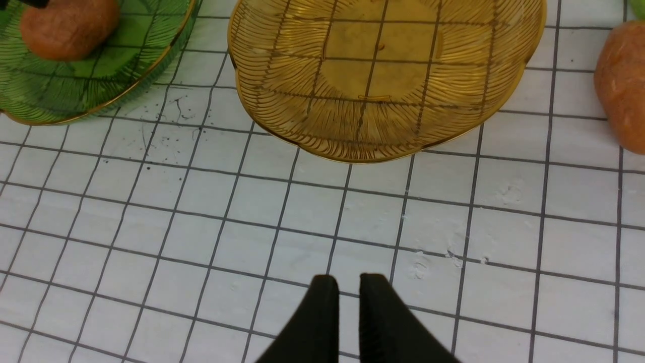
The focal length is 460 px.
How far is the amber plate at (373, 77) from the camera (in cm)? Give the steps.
Physical size ~ 22.0 cm
Opposite edges: (236, 81), (518, 81)
Size in the image = 518 - 236 = 282 px
Depth = focal length * physical size / size in the image = 460 * 22.0 / 282 = 35.9 cm
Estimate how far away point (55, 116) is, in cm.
44.6
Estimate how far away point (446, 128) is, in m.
0.350
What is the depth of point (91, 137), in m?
0.441
